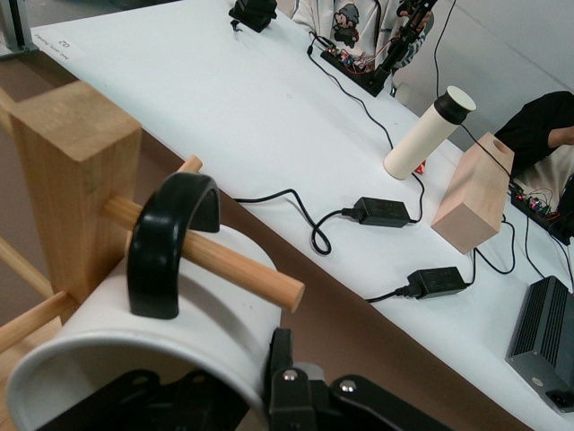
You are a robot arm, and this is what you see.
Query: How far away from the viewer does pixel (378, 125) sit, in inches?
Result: 34.9 in
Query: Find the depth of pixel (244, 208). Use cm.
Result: 55.0 cm
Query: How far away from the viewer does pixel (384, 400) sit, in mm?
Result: 102 mm
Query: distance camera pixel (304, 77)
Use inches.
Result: 34.1 in
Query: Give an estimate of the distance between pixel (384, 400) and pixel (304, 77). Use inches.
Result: 34.1 in
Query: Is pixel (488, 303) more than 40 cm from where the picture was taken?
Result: yes
